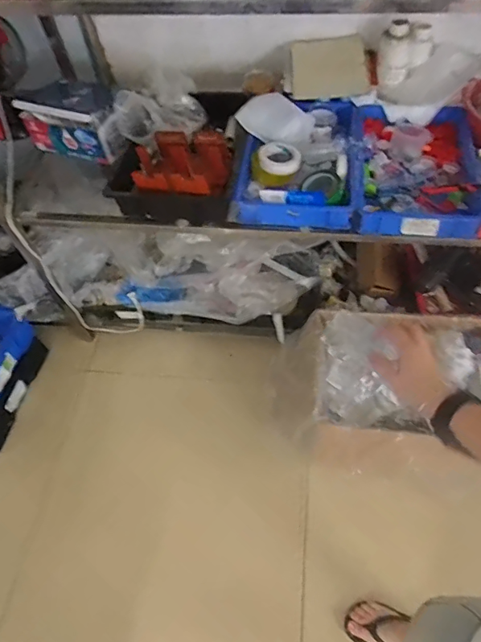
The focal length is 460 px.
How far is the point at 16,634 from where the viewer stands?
1.196 meters

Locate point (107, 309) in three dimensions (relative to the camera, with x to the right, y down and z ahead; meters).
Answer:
(-0.429, -0.040, 1.508)

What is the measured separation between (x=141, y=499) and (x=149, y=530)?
0.269ft

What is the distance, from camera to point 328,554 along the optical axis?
129.9 cm

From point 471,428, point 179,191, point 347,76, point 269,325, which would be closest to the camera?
point 471,428

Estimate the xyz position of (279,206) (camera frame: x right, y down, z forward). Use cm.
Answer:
(8.9, -26.3, 104.7)

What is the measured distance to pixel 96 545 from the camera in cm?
127.4

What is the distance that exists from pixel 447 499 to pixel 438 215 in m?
0.736

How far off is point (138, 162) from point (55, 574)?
1078 mm

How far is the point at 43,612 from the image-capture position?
1.214 m

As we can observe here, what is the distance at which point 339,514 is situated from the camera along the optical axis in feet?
4.312

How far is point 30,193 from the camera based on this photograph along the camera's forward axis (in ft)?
4.790

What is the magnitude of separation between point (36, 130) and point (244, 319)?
2.544 feet

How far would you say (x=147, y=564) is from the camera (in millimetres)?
1259

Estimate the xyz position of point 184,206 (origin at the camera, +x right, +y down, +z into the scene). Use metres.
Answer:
(-0.132, -0.273, 1.092)

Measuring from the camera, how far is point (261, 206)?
3.439ft

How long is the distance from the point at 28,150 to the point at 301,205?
884mm

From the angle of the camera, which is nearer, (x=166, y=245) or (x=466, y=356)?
(x=466, y=356)

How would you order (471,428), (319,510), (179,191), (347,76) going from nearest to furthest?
(471,428) → (179,191) → (347,76) → (319,510)

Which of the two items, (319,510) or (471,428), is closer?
(471,428)

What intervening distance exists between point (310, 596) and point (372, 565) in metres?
0.185

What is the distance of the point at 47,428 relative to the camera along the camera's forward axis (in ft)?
5.404
